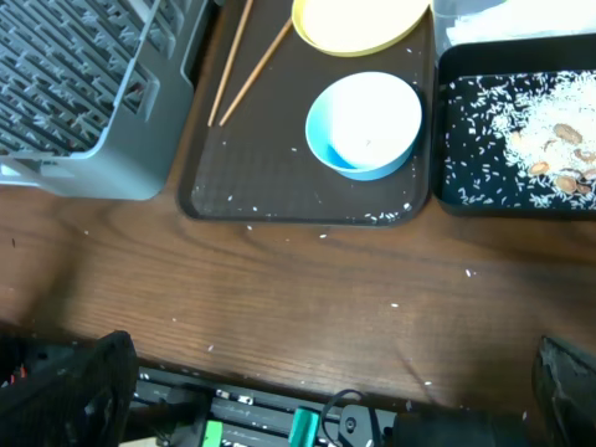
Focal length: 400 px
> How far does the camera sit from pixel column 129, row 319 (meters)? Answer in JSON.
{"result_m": 0.479}
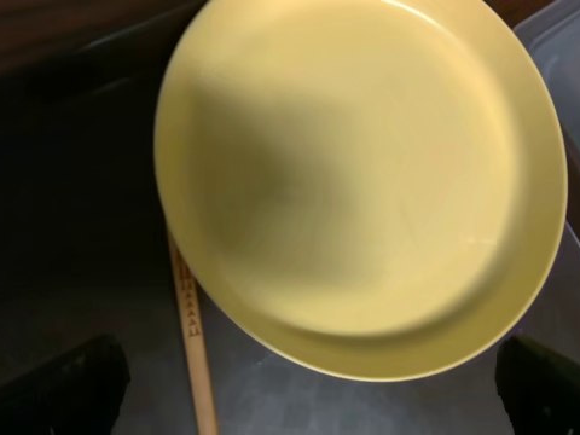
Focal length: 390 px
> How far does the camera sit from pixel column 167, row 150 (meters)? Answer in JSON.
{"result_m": 0.145}
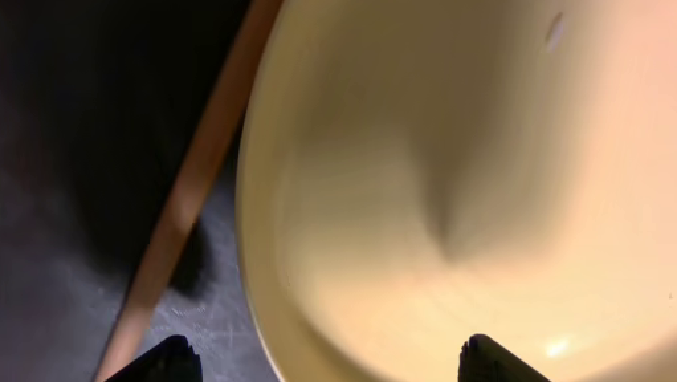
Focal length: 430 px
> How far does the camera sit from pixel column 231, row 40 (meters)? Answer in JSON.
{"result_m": 0.088}
